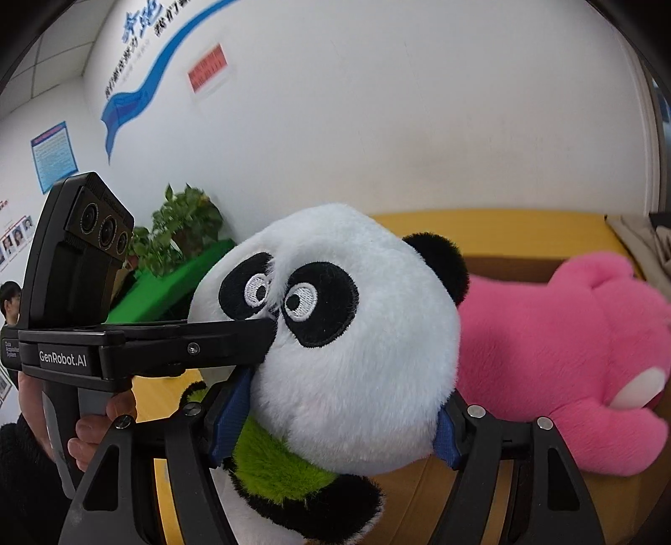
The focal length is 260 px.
Query: Pick the farther one: the potted plant at x=180, y=234 or pixel x=230, y=236.
Result: pixel x=230, y=236
Query: Tell me the distance between pixel x=230, y=236 and the potted plant at x=180, y=234.
Result: approx. 9.5 in
Query: Less than 1.6 in from the camera: is that where pixel x=276, y=453 is? (Y/N)
Result: N
Query: How far back from the lens is pixel x=211, y=245?
Result: approx. 42.3 in
Query: What's the distance from my viewpoint to pixel x=366, y=171?
Result: approx. 26.8 in
